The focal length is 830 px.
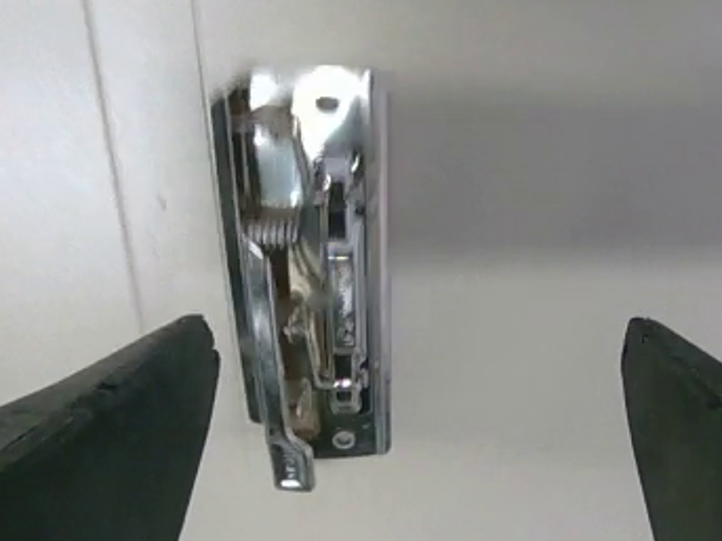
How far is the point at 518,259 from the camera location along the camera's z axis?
7.31 inches

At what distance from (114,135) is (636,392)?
11.3 centimetres

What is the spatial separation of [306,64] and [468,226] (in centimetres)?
5.0

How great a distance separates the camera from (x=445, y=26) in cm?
16.1

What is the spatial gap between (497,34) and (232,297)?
0.082 m

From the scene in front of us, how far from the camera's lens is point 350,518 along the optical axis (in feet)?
0.730

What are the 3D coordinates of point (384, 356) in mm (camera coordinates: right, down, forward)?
(6, 20, 198)

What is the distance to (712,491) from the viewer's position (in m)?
0.098

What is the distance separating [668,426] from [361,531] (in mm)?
125

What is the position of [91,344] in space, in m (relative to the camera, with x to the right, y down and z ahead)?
(-0.061, 0.017, 0.196)

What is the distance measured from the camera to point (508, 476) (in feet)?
0.709

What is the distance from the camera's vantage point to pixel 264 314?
0.192 metres

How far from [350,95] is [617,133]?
0.188 ft

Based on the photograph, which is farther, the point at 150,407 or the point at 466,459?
the point at 466,459

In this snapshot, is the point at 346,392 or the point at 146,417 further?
the point at 346,392

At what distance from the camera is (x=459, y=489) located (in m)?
0.218

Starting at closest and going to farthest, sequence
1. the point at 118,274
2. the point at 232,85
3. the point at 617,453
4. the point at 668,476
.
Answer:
1. the point at 668,476
2. the point at 232,85
3. the point at 118,274
4. the point at 617,453

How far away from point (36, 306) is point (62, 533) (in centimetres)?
10.4

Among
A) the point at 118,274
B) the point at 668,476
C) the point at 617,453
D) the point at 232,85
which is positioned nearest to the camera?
the point at 668,476

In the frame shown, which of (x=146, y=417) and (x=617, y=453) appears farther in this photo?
(x=617, y=453)

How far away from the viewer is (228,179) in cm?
17.7

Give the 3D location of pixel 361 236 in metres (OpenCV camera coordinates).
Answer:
(0.000, -0.007, 0.183)

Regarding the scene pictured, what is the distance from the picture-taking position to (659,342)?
12.7 cm
